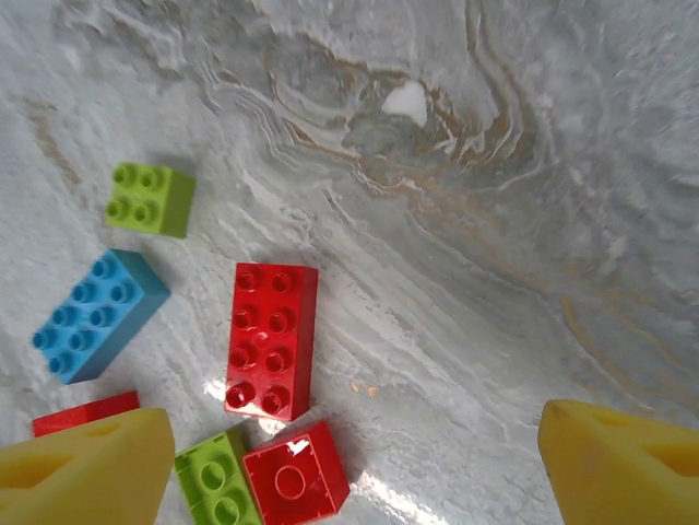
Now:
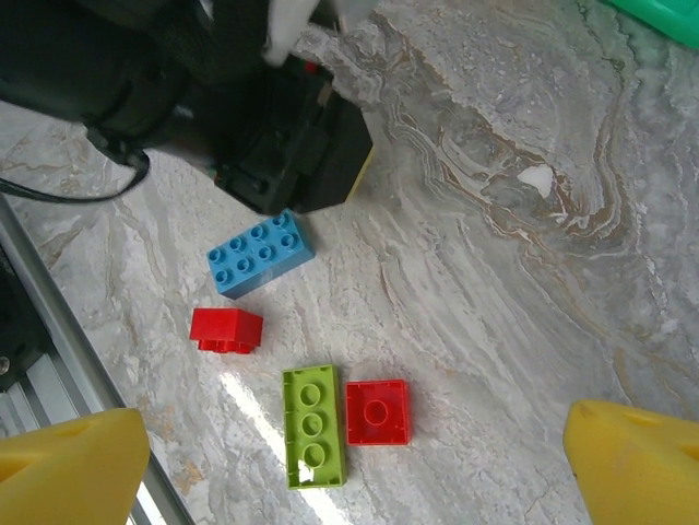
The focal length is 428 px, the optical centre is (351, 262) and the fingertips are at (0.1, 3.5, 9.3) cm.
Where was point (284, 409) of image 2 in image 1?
[188, 504]
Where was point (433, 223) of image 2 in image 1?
[296, 205]
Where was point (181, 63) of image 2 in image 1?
out of view
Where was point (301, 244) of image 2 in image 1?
[140, 290]
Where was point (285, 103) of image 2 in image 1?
out of view
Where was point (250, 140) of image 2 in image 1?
out of view
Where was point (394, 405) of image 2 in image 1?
[309, 466]
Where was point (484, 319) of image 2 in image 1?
[393, 311]
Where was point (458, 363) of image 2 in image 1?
[378, 376]
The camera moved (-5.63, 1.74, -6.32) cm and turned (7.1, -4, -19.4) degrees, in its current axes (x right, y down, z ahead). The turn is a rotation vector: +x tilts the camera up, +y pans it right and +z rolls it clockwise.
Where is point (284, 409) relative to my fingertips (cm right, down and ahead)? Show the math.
Match in image 1: (188, 504)
Lens distortion: small
With the camera's turn undone = (188, 504) rotated by (-7.1, 4, 19.4) degrees = (128, 501)
Disparity in x = 128 − 284 = -156 px
Pixels from centre = 128 − 351 = -223 px
Depth = (focal length × move right − pixels from centre × move ahead) ÷ disparity = (428 × (-5.63) − (-223) × (-6.32)) ÷ (-156) = (-2409.64 − 1409.36) ÷ (-156) = -3819 ÷ (-156) = 24.5 cm
Right of the camera = (x − centre x) × depth ÷ focal length = (284 − 351) × 24.5 ÷ 428 = -3.8 cm
Down from the camera = (y − centre y) × depth ÷ focal length = (409 − 262) × 24.5 ÷ 428 = 8.4 cm
From the fingertips = (right, down, depth) − fingertips = (-3.8, 8.4, 24.5) − (0.1, 3.5, 9.3) = (-3.9, 4.9, 15.2) cm
Would closing now pinch that exact spot? no
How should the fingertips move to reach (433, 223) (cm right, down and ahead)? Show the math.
Match in image 1: (296, 205)
Lens distortion: small
With the camera's turn undone = (296, 205) rotated by (-7.1, 4, 19.4) degrees = (339, 248)
Disparity in x = 339 − 433 = -94 px
Pixels from centre = 339 − 351 = -12 px
Depth = (focal length × move right − pixels from centre × move ahead) ÷ disparity = (428 × (-5.63) − (-12) × (-6.32)) ÷ (-94) = (-2409.64 − 75.84) ÷ (-94) = -2485.48 ÷ (-94) = 26.4 cm
Right of the camera = (x − centre x) × depth ÷ focal length = (433 − 351) × 26.4 ÷ 428 = 5.1 cm
Down from the camera = (y − centre y) × depth ÷ focal length = (223 − 262) × 26.4 ÷ 428 = -2.4 cm
From the fingertips = (right, down, depth) − fingertips = (5.1, -2.4, 26.4) − (0.1, 3.5, 9.3) = (5.0, -5.9, 17.1) cm
Would closing now pinch that exact spot? no
